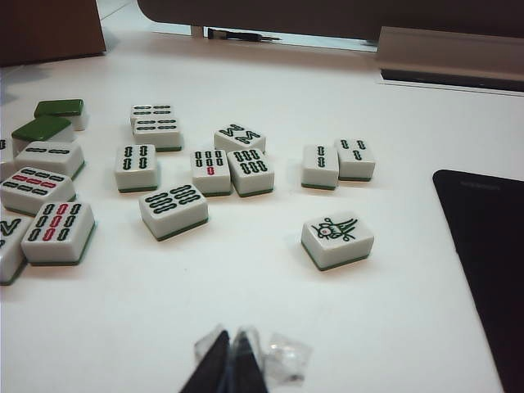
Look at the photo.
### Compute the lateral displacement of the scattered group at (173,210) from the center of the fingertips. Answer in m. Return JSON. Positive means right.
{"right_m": -0.06}

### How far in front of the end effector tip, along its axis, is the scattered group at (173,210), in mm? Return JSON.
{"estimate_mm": 170}

